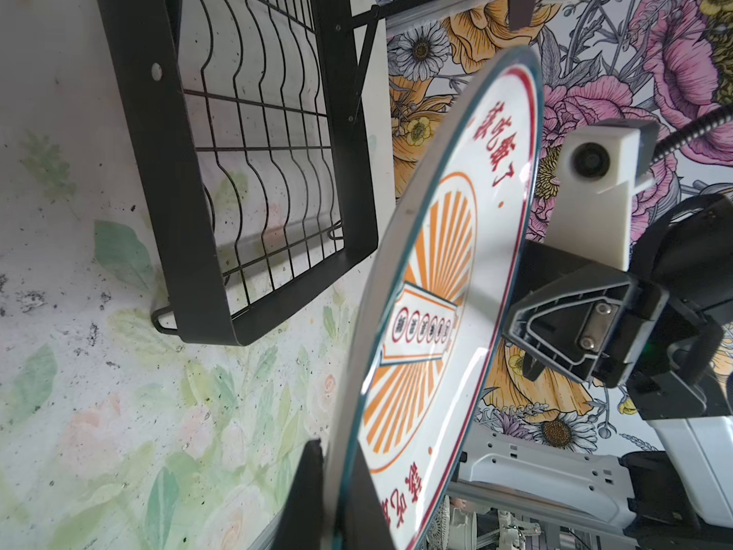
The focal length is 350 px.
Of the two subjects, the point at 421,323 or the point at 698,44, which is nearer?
the point at 421,323

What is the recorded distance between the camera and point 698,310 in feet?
0.87

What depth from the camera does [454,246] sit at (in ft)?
0.49

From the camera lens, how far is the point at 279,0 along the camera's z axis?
34.6 centimetres

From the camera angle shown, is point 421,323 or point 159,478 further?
point 159,478

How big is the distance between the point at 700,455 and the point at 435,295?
355 millimetres

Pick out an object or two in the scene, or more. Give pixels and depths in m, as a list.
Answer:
- plate (439, 287): 0.151 m

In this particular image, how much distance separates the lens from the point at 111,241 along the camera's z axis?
8.03 inches

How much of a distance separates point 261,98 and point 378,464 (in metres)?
0.30

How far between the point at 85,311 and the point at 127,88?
0.12m

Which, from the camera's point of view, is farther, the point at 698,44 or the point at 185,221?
the point at 698,44

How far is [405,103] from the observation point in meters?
0.82

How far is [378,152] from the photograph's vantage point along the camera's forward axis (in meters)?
0.67

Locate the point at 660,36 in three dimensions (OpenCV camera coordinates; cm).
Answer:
(51.5, -39.4, 65.4)

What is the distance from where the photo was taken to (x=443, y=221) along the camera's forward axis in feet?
0.42

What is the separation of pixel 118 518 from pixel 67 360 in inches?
4.05

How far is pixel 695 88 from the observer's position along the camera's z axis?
0.65 metres

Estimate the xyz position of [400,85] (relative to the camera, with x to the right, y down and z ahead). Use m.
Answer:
(0.077, -0.424, 0.824)
